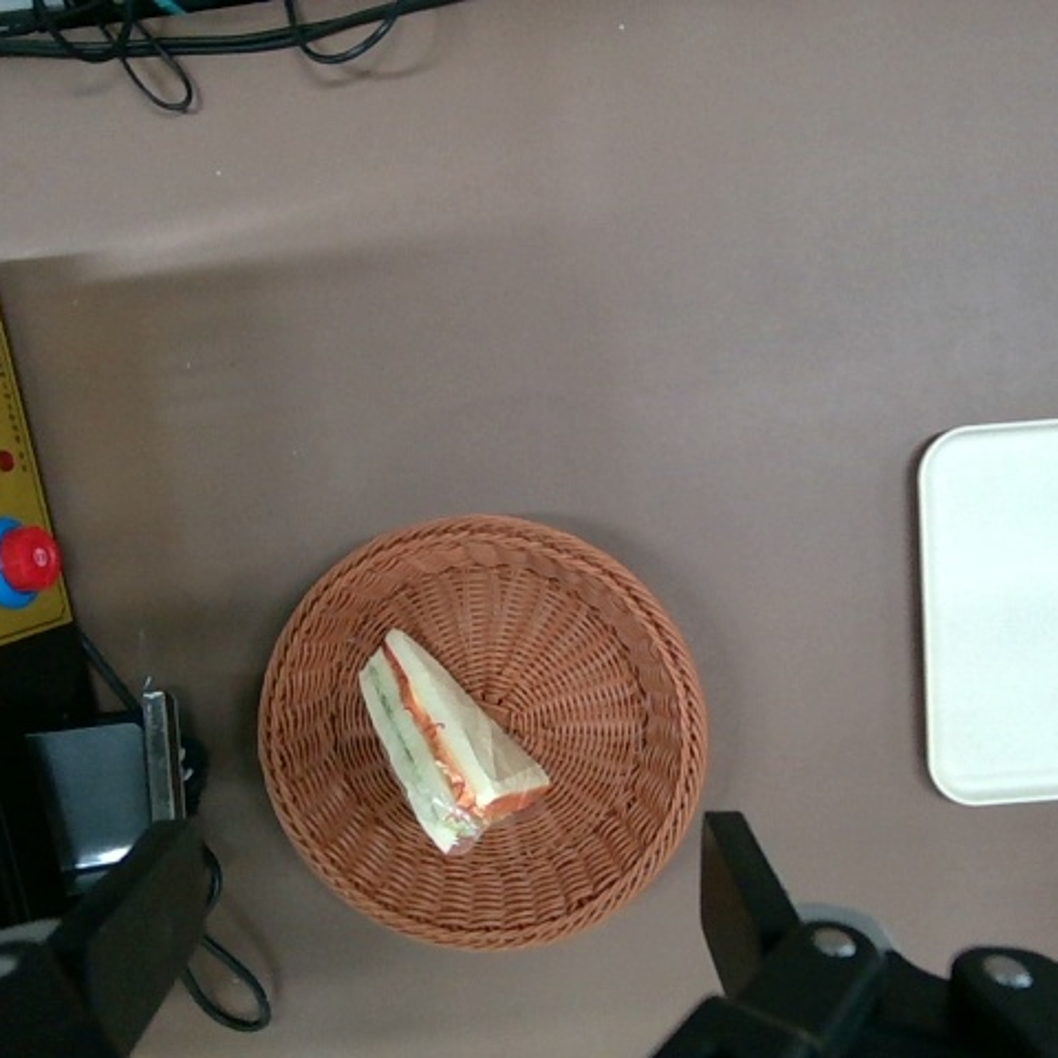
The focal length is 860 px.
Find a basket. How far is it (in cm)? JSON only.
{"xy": [613, 664], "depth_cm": 58.7}
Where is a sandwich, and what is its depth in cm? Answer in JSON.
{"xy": [444, 743], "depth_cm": 51.1}
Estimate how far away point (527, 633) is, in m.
0.59
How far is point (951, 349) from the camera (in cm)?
56.9
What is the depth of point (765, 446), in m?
0.58
